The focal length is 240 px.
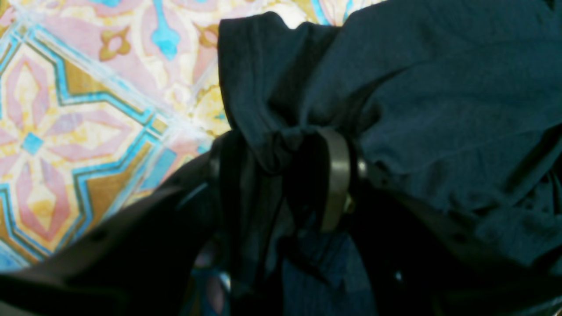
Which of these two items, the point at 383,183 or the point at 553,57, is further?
the point at 553,57

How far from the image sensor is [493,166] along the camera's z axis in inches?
5.40

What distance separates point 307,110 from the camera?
117 millimetres

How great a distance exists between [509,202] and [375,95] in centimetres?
10.3

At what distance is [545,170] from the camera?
0.141 meters

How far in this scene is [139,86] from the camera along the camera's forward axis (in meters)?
0.115

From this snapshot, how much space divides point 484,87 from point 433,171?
0.062 m

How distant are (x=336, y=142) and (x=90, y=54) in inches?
4.75

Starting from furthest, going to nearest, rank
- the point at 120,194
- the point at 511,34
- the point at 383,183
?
the point at 511,34
the point at 120,194
the point at 383,183

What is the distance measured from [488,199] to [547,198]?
0.045m

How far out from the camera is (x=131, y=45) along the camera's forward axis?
115 millimetres

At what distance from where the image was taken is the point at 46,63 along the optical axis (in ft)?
0.349

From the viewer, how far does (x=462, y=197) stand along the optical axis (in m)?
0.132

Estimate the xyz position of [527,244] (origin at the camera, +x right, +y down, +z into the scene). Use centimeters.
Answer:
(14.2, 5.0, 13.7)

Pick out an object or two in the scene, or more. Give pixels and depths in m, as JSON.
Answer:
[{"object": "t-shirt", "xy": [439, 87], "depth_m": 0.133}, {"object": "patterned table", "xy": [66, 109], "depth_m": 0.107}]

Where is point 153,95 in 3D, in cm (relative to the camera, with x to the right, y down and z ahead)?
(-6.4, -3.2, 11.6)

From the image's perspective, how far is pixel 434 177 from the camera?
0.419 feet
